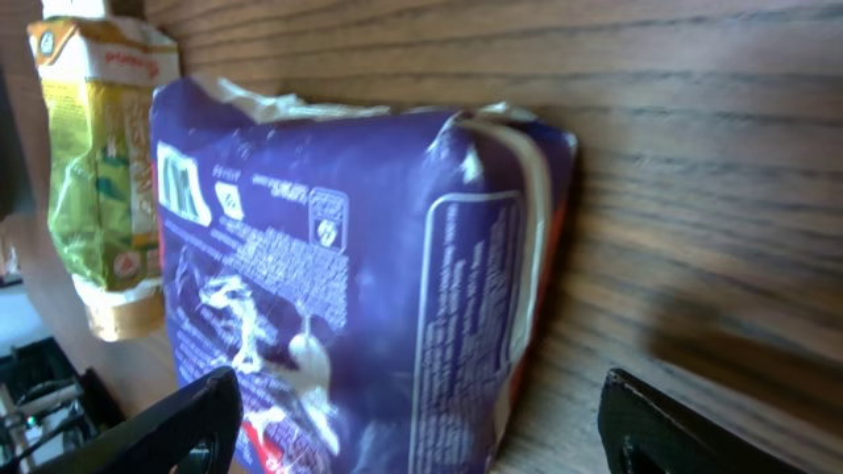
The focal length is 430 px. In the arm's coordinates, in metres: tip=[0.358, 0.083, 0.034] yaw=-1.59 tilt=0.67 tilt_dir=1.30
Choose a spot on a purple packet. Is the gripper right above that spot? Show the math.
Purple packet: at (361, 221)
Going straight down, the gripper lands at: (416, 392)
Gap right in the picture ≈ -0.007 m
Gap up in the picture ≈ 0.040 m
Picture right, in the arm's axes = (cos(yaw), sin(yaw)) = (cos(-1.59), sin(-1.59)) = (-0.019, -1.000)
Picture up, in the arm's axes = (-sin(yaw), cos(yaw)) = (1.000, -0.019)
Move = gap right * picture right + gap up * picture up = -0.007 * (-0.019, -1.000) + 0.040 * (1.000, -0.019) = (0.040, 0.006) m
New position = tip + move = (0.358, 0.083) + (0.040, 0.006) = (0.398, 0.089) m
Length of the move = sqrt(0.040^2 + 0.006^2) = 0.040 m
Lined up (within 0.02 m)? 0.040 >= 0.02, so no
